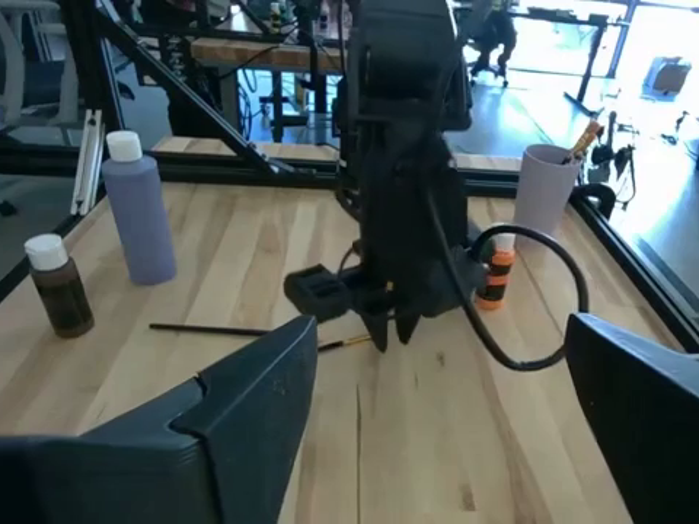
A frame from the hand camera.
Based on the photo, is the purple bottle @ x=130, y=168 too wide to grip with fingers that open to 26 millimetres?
Yes
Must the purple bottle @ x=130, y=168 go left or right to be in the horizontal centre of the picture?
right
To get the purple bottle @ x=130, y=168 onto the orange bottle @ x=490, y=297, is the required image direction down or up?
down
